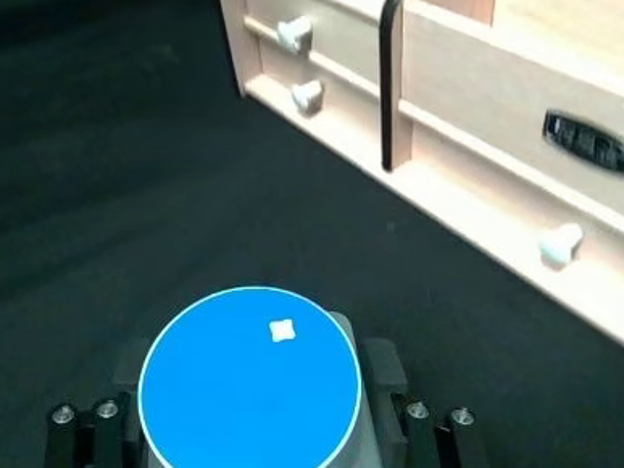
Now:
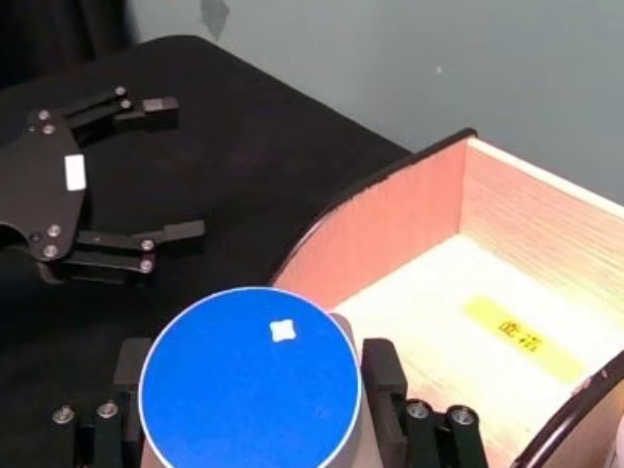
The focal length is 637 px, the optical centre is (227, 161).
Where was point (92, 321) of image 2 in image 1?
[150, 1]
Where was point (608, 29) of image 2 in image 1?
out of view
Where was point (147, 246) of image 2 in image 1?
out of view
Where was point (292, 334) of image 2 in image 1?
on the gripper
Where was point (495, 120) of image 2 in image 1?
out of view
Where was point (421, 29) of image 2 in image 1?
out of view
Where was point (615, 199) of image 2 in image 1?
out of view
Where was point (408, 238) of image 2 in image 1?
out of view
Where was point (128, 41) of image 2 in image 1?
out of view
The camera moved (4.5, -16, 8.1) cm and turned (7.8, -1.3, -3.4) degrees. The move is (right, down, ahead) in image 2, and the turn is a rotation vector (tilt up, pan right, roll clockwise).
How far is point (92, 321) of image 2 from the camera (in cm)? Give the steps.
Match in image 1: (150, 1)
Lens distortion: small
With the camera's turn undone = (150, 1) rotated by (-7.8, 1.3, 3.4) degrees = (173, 87)
Disparity in y = 87 − 321 = -234 px
Pixels from centre = 87 − 161 = -74 px
Depth = (focal length × move down − pixels from centre × move ahead) ÷ disparity = (637 × (-16) − (-74) × 8.1) ÷ (-234) = (-10192 − (-599.4)) ÷ (-234) = -9592.6 ÷ (-234) = 41.0 cm
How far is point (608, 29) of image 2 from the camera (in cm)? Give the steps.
Match in image 1: out of view, so can't triangulate
Estimated depth ≈ 34.2 cm
